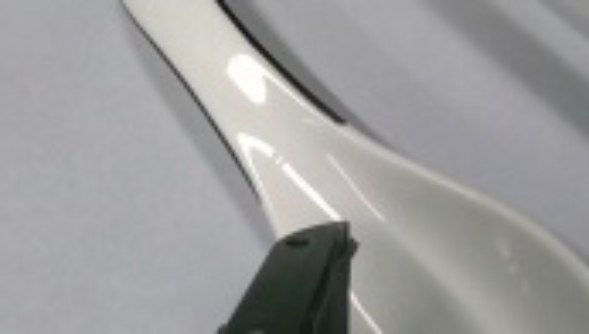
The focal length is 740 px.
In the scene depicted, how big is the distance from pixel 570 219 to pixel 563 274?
0.030 m

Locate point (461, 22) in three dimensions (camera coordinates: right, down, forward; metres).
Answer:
(0.031, -0.027, 0.137)

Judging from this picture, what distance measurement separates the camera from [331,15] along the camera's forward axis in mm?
144

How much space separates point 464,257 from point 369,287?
0.013 m

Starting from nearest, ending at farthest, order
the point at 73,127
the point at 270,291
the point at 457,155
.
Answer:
the point at 270,291 → the point at 457,155 → the point at 73,127

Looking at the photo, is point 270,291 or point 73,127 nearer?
point 270,291

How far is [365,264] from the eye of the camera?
98 millimetres

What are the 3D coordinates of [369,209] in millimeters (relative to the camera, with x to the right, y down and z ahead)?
(10, 6, 100)

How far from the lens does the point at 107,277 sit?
0.130 metres

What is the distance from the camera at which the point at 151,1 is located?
0.155 meters

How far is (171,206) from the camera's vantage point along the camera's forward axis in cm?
13.3

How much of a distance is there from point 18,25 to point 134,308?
6.8 cm

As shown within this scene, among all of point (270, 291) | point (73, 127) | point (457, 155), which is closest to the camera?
point (270, 291)

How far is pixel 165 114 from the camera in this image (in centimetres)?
14.3

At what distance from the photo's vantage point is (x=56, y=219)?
0.451ft

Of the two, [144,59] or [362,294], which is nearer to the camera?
[362,294]

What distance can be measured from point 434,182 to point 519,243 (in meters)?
0.014

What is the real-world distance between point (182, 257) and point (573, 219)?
0.065 meters

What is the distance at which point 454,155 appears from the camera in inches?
4.86

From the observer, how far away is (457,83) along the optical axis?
131mm

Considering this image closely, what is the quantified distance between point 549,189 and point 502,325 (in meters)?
0.037

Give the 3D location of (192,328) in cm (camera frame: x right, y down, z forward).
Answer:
(-1.6, 2.6, 12.2)

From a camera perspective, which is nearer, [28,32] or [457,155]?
[457,155]
